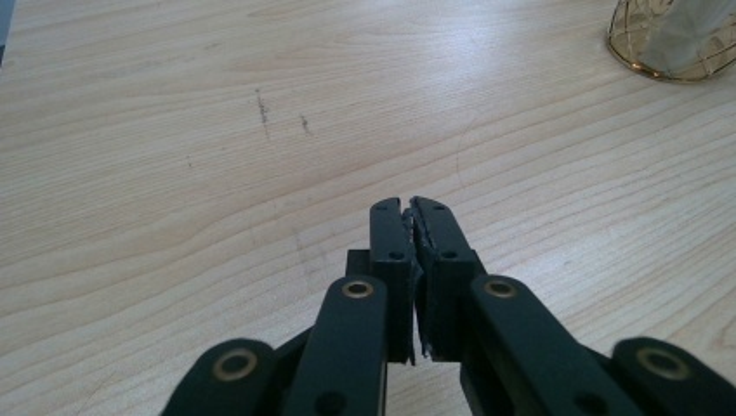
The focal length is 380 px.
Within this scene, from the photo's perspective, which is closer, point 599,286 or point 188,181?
point 599,286

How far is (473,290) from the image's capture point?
0.072 meters

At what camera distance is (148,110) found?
21.7cm

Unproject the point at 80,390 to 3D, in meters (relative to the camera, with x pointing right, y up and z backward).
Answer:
(-0.107, -0.068, -0.139)

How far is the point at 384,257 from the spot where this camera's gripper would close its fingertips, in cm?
3.4

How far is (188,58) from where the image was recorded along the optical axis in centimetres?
24.1

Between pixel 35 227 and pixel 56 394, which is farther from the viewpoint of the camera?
pixel 35 227

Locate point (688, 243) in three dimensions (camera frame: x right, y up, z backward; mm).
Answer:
(139, -15, -162)

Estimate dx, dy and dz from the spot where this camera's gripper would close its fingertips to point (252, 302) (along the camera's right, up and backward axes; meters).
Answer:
(-0.057, -0.031, -0.041)

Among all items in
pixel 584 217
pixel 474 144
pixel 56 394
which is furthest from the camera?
pixel 474 144

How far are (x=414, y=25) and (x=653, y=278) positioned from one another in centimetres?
20.0

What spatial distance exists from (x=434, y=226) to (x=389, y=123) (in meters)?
0.125

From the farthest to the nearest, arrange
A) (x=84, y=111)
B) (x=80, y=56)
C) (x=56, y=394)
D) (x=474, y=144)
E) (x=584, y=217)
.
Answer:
(x=80, y=56) > (x=84, y=111) > (x=474, y=144) > (x=584, y=217) > (x=56, y=394)

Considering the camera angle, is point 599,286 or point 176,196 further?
point 176,196

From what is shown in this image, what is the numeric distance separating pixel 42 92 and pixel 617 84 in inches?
13.48

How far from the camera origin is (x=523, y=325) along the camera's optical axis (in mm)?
62

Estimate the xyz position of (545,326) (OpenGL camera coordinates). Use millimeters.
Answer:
(29, -19, -61)

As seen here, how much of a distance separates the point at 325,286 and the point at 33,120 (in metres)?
0.203

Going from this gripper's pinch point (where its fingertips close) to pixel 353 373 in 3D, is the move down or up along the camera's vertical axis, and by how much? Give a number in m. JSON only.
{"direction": "down", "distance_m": 0.016}

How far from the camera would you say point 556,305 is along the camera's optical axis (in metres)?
0.149

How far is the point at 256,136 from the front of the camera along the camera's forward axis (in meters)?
0.203

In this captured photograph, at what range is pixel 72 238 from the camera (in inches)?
6.84

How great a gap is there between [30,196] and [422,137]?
0.200 metres

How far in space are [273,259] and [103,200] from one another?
9.5 centimetres

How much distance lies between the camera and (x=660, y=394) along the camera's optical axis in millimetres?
50

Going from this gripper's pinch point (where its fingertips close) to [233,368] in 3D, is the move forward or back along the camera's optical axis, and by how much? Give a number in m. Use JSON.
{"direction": "back", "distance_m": 0.057}

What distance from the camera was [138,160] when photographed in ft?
0.646
